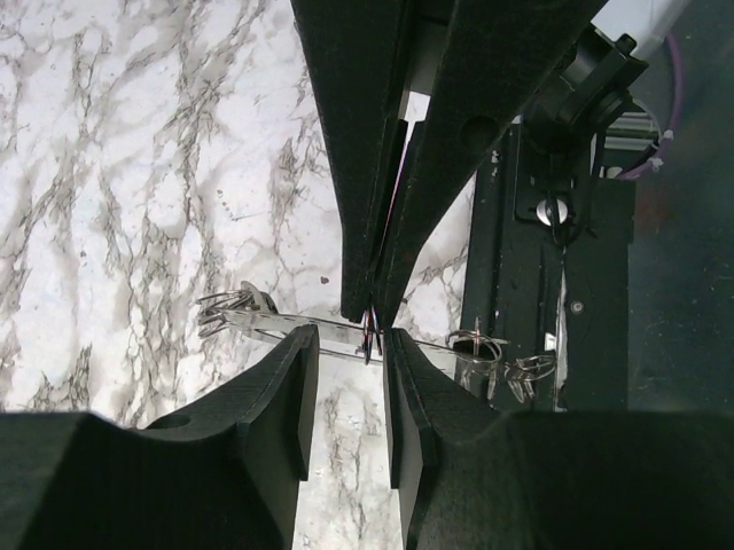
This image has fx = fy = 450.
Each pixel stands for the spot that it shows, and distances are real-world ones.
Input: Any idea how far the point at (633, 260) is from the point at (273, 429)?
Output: A straight line from the point at (633, 260) to the point at (273, 429) would be 44.1 centimeters long.
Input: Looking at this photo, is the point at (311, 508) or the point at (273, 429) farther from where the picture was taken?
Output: Of the point at (311, 508) and the point at (273, 429), the one sitting further away is the point at (311, 508).
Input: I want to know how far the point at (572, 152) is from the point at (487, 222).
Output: distance from the point at (572, 152) to the point at (487, 222) is roughly 10.7 centimeters
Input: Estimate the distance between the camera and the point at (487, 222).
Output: The point at (487, 222) sits 46.4 centimeters from the camera.
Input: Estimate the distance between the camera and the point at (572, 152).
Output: From the look of it, the point at (572, 152) is 44.5 centimeters from the camera.
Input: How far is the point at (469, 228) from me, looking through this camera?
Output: The camera's distance to the point at (469, 228) comes out to 45.9 centimeters.
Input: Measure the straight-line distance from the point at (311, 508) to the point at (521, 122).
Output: The point at (521, 122) lies at a distance from the point at (311, 508) of about 43.8 centimeters.
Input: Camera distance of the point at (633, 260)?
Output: Along the camera's viewing axis, the point at (633, 260) is 43.2 centimeters out.
